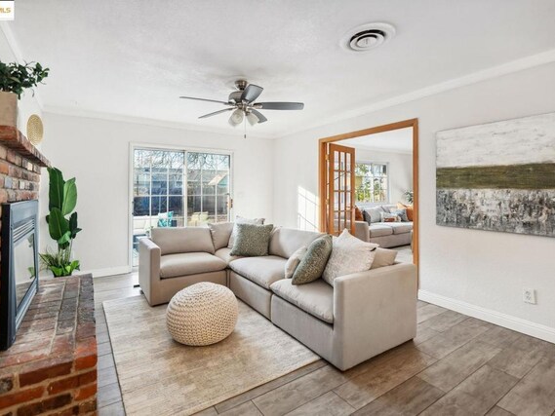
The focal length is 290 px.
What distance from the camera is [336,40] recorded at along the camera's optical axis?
7.74ft

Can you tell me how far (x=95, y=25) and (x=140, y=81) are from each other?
105cm

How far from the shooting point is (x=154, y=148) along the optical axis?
4871mm

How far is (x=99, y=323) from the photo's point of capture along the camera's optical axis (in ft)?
9.00

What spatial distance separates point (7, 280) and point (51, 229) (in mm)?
2357

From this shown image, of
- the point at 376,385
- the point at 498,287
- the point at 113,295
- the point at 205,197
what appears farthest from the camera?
the point at 205,197

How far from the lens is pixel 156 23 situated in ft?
6.83

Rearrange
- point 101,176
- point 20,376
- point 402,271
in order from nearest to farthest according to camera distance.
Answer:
point 20,376 < point 402,271 < point 101,176

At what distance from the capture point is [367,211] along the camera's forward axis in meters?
7.06

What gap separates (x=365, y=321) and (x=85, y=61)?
3344mm

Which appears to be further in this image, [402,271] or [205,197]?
[205,197]

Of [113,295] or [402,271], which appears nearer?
[402,271]

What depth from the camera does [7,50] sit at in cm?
217

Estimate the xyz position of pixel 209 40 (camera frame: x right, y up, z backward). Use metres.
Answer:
(-0.55, 1.35, -2.32)

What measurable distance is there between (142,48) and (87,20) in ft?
1.47

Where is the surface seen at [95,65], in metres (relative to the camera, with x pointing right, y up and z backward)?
(-1.78, 1.39, -2.77)

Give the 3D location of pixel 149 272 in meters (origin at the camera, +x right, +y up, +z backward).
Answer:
(-1.42, -0.71, -3.18)

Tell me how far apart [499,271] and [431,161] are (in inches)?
52.0

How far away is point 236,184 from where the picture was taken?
574 centimetres

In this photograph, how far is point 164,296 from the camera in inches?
127

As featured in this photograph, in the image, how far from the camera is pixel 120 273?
448cm

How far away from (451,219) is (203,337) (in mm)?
2797

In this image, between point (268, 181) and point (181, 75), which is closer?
point (181, 75)
